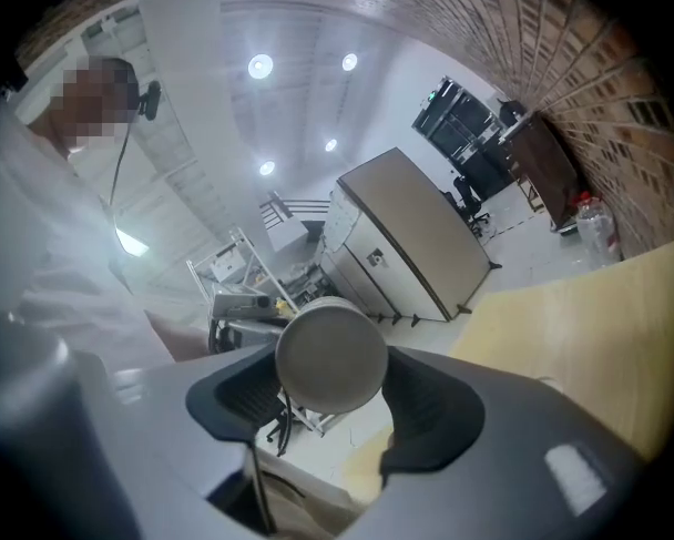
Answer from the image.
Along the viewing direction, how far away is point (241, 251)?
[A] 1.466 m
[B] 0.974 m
A
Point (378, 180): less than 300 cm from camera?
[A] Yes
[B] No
A
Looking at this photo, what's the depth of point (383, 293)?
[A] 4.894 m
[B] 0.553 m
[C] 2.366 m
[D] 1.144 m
C
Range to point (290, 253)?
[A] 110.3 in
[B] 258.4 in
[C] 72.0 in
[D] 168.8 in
D
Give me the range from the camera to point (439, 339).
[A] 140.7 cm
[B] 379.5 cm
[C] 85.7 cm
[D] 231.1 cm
A
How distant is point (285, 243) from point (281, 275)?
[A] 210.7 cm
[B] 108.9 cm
B
